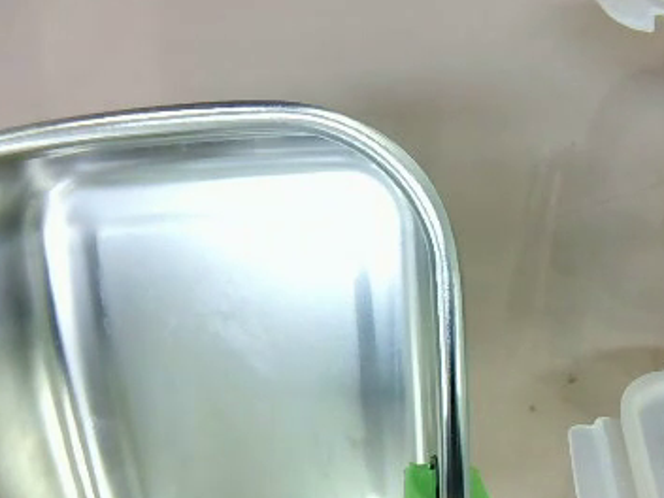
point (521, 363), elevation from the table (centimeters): 0
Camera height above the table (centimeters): 34
